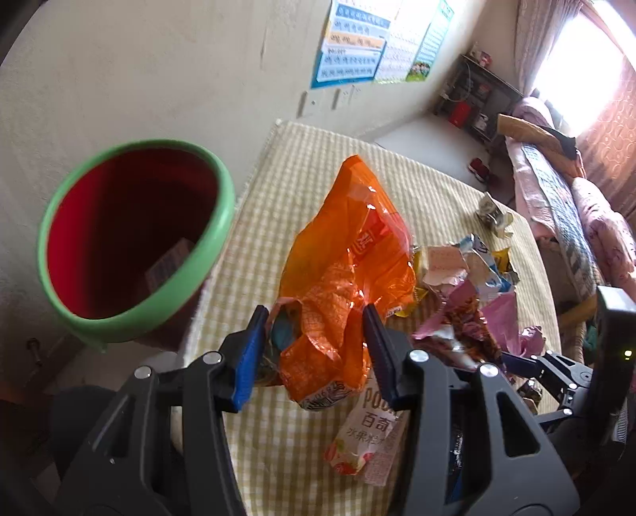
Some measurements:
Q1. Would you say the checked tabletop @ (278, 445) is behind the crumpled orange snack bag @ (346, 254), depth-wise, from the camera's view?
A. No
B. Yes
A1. B

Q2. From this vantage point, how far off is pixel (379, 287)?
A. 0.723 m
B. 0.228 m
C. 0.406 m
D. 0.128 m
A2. D

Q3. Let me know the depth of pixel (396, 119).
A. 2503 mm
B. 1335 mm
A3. B

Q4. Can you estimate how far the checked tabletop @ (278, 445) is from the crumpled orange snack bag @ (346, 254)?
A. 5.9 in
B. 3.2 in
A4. A

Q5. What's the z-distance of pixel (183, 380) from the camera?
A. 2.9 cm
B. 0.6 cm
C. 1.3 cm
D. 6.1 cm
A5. D

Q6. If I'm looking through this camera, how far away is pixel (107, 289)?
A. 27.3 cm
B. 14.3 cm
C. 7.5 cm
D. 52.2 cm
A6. A

